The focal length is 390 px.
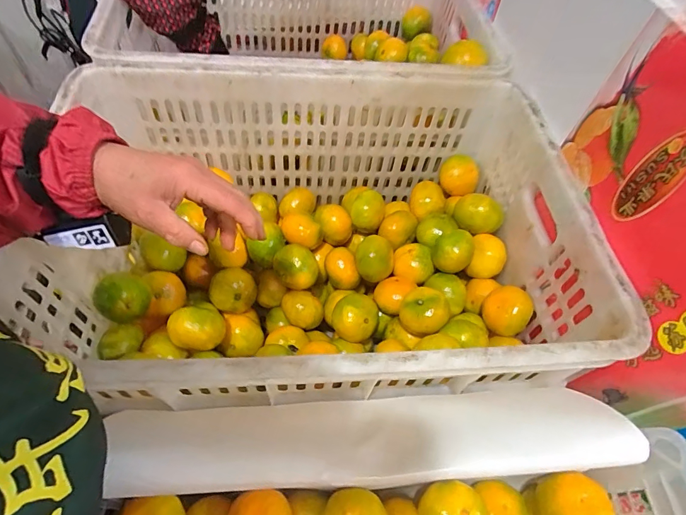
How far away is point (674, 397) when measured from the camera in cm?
34.9

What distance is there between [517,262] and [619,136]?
0.644ft

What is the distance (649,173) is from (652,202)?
0.027m

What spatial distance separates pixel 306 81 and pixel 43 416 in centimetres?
48.4

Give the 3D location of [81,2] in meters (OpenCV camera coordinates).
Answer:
(-0.549, -0.529, 0.858)

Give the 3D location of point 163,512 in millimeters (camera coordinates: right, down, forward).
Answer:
(-167, 238, 344)

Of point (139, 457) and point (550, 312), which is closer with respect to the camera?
point (139, 457)

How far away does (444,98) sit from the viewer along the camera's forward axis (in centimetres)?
59.0

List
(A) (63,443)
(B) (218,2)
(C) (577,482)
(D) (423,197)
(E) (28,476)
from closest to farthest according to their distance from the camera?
(E) (28,476)
(A) (63,443)
(C) (577,482)
(D) (423,197)
(B) (218,2)

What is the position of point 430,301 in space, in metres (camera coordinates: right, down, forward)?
(0.108, 0.056, 0.484)

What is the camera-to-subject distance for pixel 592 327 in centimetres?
41.0

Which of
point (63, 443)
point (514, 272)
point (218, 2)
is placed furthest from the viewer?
point (218, 2)

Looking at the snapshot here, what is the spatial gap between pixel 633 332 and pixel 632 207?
0.124 m

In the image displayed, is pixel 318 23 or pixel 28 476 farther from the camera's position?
pixel 318 23

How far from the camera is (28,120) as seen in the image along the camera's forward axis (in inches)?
12.46

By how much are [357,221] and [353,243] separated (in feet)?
0.139

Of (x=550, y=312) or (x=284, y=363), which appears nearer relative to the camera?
(x=284, y=363)

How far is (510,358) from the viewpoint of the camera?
12.80 inches

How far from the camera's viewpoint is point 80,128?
32.1cm

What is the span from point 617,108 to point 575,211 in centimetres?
10.6

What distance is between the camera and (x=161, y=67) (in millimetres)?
521

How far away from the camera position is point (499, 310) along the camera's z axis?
51.0 cm

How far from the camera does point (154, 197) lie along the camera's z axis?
12.41 inches
